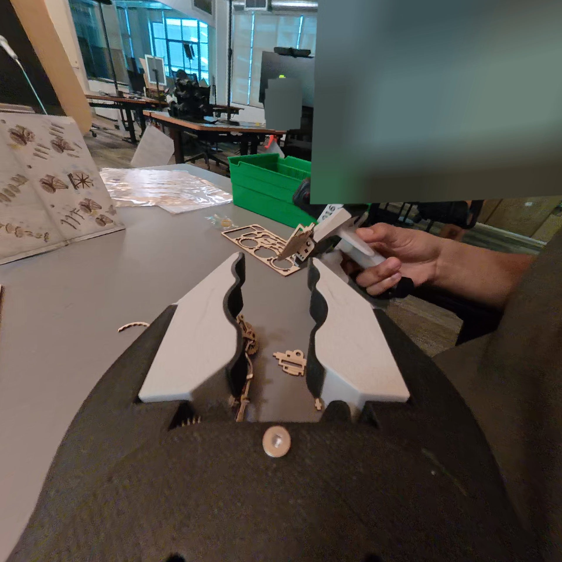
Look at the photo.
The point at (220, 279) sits 10.9 cm from the camera.
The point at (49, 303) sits 25.5 cm from the camera.
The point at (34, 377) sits 19.3 cm from the camera.
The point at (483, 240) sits 294.9 cm from the camera.
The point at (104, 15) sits 476.8 cm from the camera.
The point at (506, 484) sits 15.7 cm from the camera.
